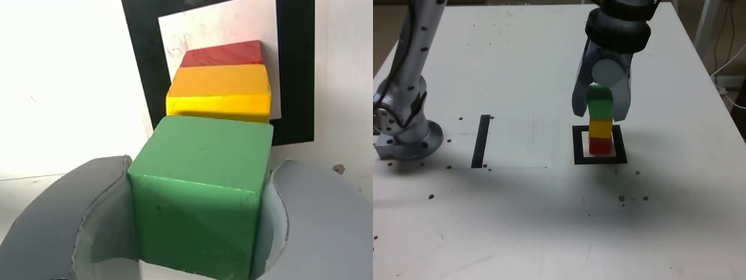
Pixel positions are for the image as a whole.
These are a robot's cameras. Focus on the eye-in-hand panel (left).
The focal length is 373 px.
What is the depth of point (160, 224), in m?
0.114
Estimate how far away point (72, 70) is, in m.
0.234
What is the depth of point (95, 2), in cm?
20.7
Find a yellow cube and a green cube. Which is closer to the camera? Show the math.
Yellow cube: at (220, 93), depth ≈ 14.3 cm
Green cube: at (202, 199), depth ≈ 10.4 cm
Comparison: 10.4 < 14.3
Closer: green cube
